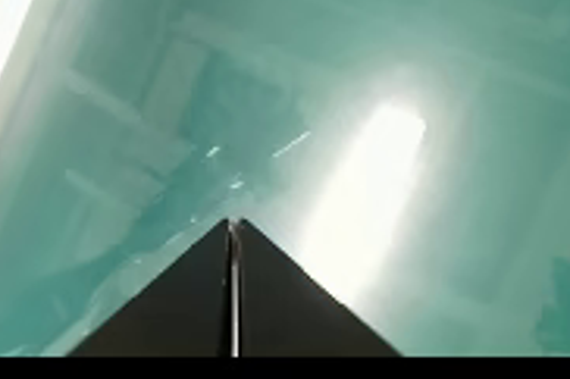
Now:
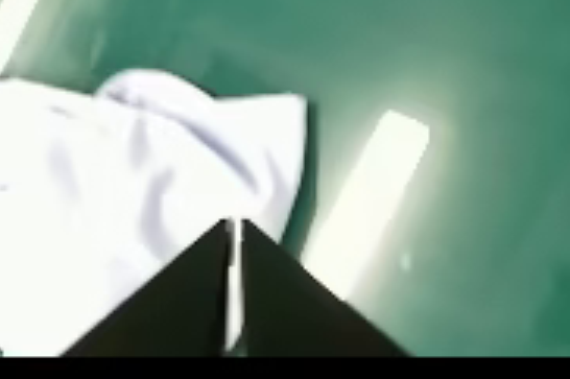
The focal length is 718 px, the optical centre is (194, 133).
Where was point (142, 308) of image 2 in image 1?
on the gripper
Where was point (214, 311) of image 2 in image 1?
on the gripper
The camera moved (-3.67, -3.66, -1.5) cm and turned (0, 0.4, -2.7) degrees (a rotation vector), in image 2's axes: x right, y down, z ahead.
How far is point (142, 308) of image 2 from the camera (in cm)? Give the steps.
Same point in image 1: it moves with the camera, so can't triangulate
Depth: about 12.0 cm
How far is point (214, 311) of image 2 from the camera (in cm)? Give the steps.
Same point in image 1: it moves with the camera, so can't triangulate
Depth: about 11.8 cm
